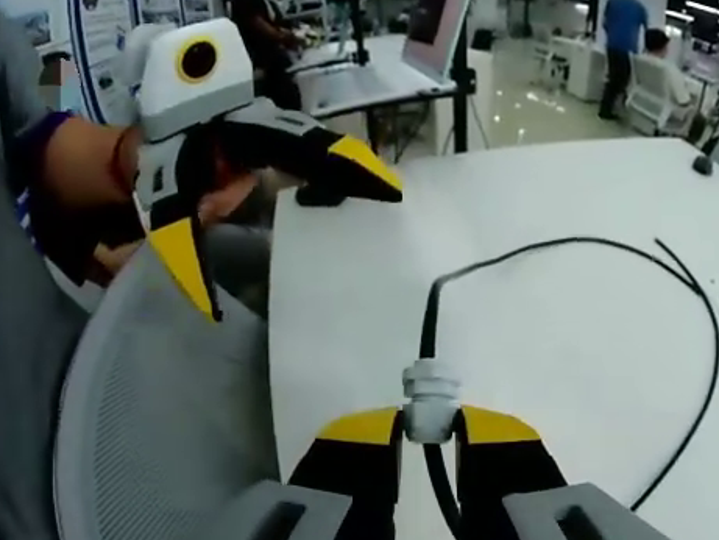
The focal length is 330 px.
Estimate the distance between the camera and pixel (577, 281). (in inches) Leave out the unit.
Answer:
13.6
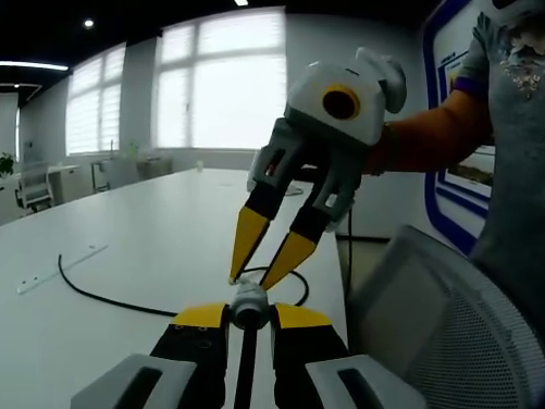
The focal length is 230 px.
Estimate the distance between the camera and pixel (367, 251). (in inches) Leave out the unit.
Answer:
90.9
